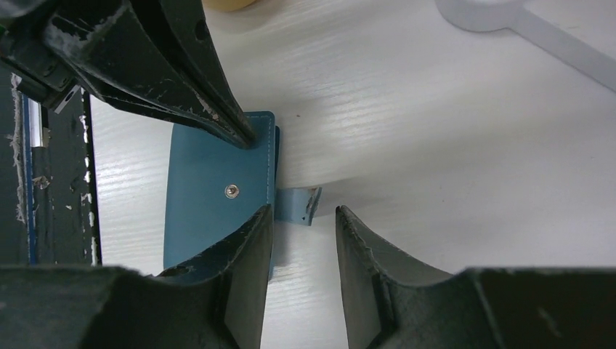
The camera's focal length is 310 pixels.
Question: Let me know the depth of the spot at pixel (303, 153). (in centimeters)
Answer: 20.7 centimeters

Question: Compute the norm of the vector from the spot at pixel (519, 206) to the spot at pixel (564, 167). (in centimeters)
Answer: 3.1 centimeters

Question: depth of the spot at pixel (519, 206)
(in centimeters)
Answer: 17.3 centimeters

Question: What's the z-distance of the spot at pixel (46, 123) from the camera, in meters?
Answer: 0.267 meters

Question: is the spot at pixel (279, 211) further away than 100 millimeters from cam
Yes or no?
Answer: Yes

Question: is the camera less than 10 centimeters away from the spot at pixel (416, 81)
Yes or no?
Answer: No

